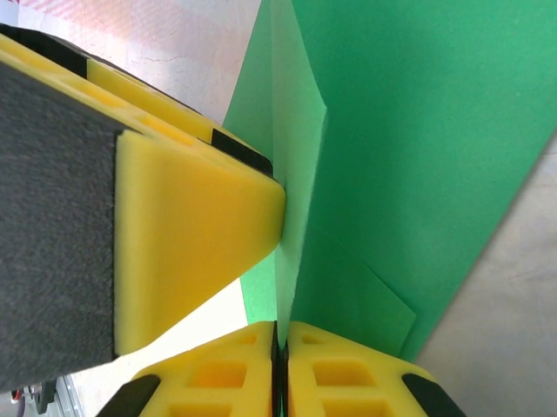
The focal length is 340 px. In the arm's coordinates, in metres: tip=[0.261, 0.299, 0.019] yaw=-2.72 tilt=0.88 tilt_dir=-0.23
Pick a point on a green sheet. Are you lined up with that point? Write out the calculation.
Green sheet: at (438, 90)
Where the gripper would land if lowered straight down: (305, 329)
Gap right in the picture ≈ 0.039 m
Gap up in the picture ≈ 0.060 m
Picture right, in the arm's axes = (cos(yaw), sin(yaw)) = (cos(-2.72), sin(-2.72)) = (-0.912, -0.409)
Picture up, in the arm's axes = (-sin(yaw), cos(yaw)) = (0.409, -0.912)
Move = gap right · picture right + gap up · picture up = 0.039 · (-0.912, -0.409) + 0.060 · (0.409, -0.912) = (-0.011, -0.071) m
Target = tip + move = (0.261, 0.299) + (-0.011, -0.071) = (0.250, 0.228) m
Distance to move = √((-0.011)² + (-0.071)²) = 0.072 m
Lined up (within 0.02 m)? 0.072 ≥ 0.02, so no
